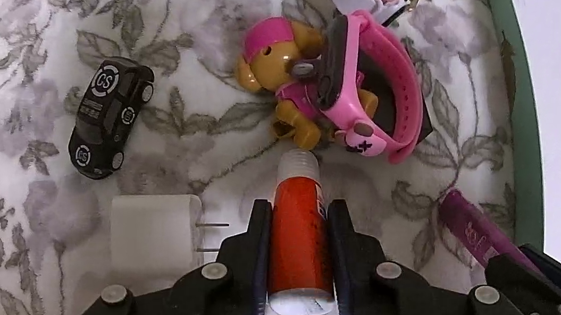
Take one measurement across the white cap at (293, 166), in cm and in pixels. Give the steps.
Physical size ~ 1.7 cm
Edge pixels: (278, 166), (318, 166)
Size in pixels = 318 - 278 = 40 px
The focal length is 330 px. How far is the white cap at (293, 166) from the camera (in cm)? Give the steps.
Depth = focal length * physical size / size in pixels = 330 * 1.7 / 40 = 14.0 cm
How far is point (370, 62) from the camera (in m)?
0.160
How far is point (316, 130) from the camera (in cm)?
14.7
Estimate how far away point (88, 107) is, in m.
0.151
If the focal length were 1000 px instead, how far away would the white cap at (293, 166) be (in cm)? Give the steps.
Depth = focal length * physical size / size in pixels = 1000 * 1.7 / 40 = 42.5 cm
